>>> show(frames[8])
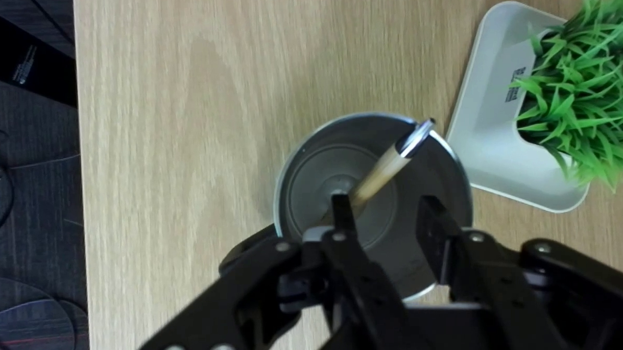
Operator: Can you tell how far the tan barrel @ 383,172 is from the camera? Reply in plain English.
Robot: The tan barrel @ 383,172 sits 180 mm from the camera.
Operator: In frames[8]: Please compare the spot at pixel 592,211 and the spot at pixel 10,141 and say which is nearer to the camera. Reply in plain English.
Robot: Looking at the spot at pixel 592,211 and the spot at pixel 10,141, what sits nearer the lens is the spot at pixel 592,211.
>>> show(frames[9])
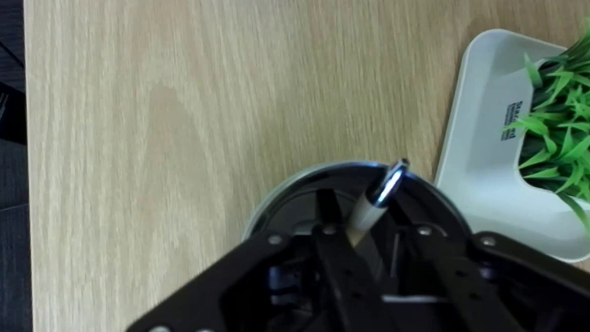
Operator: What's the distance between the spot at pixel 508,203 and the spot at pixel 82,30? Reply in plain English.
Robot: The Euclidean distance from the spot at pixel 508,203 to the spot at pixel 82,30 measures 293 mm.
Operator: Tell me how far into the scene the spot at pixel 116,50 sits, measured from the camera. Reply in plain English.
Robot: From the viewpoint of this photo, the spot at pixel 116,50 is 234 mm away.
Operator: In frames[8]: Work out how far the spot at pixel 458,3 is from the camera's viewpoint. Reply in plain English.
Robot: From where the picture was taken, the spot at pixel 458,3 is about 278 mm away.
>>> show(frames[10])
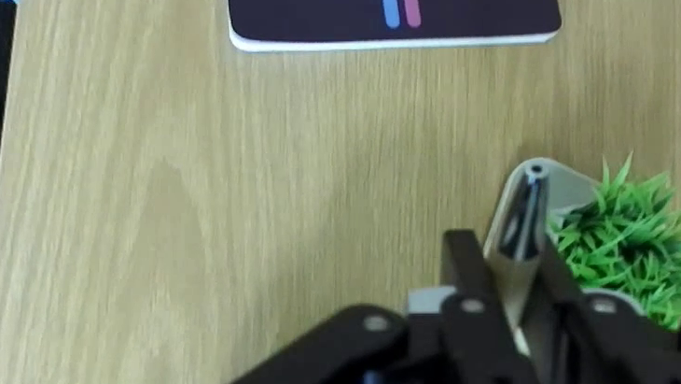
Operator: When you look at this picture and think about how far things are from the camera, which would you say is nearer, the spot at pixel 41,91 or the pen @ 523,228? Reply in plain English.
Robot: Between the spot at pixel 41,91 and the pen @ 523,228, the one closer to the camera is the pen @ 523,228.
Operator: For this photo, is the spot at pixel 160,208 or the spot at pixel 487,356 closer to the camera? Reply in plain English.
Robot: From the camera's viewpoint, the closer of the spot at pixel 160,208 and the spot at pixel 487,356 is the spot at pixel 487,356.
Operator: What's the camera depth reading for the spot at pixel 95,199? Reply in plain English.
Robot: The estimated depth of the spot at pixel 95,199 from the camera is 371 mm.
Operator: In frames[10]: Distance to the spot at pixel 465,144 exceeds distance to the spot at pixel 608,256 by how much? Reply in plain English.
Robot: Relative to the spot at pixel 608,256, the spot at pixel 465,144 is further back by 78 mm.
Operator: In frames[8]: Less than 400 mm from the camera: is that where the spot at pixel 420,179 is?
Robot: yes
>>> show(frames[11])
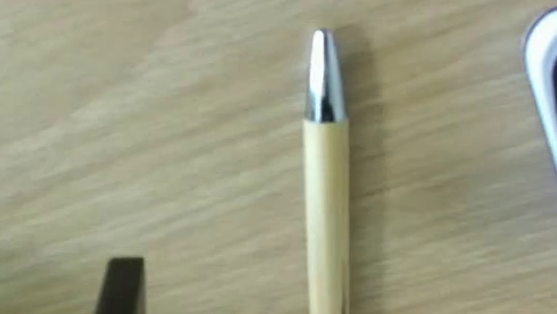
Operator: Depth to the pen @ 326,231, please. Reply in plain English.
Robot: In camera coordinates, the pen @ 326,231 has a depth of 185 mm.
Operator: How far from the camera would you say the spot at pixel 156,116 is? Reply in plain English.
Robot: The estimated depth of the spot at pixel 156,116 from the camera is 188 mm.
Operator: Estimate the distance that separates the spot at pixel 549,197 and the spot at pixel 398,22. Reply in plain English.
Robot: The segment joining the spot at pixel 549,197 and the spot at pixel 398,22 has a length of 59 mm.
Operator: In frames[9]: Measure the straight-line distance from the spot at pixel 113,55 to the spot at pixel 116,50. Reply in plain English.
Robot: Going straight from the spot at pixel 113,55 to the spot at pixel 116,50 covers 4 mm.
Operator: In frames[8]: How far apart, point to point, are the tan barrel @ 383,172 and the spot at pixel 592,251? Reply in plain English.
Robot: The vector from the tan barrel @ 383,172 to the spot at pixel 592,251 has a length of 216 mm.
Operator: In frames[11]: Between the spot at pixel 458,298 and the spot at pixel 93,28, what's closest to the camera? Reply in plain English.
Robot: Of the spot at pixel 458,298 and the spot at pixel 93,28, the lower depth value goes to the spot at pixel 93,28.
